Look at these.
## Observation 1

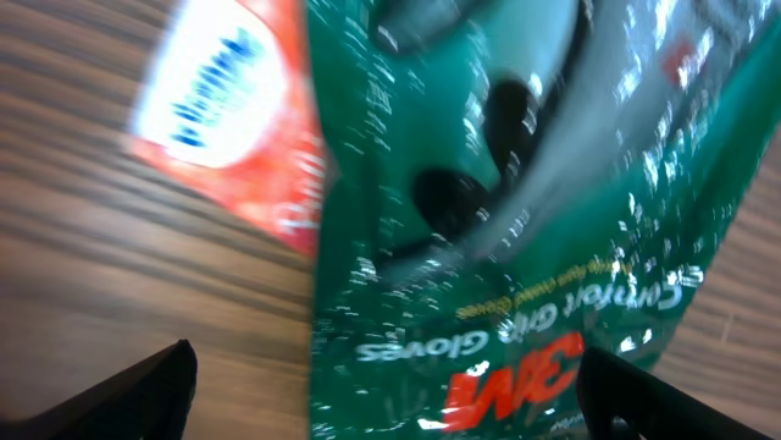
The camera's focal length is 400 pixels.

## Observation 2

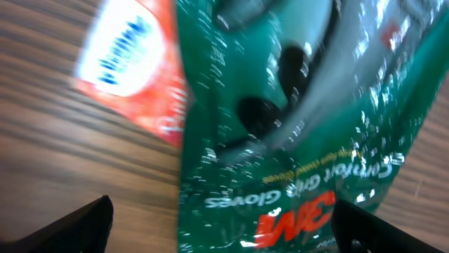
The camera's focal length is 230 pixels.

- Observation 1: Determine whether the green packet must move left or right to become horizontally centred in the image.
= left
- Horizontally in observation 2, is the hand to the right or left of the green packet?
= left
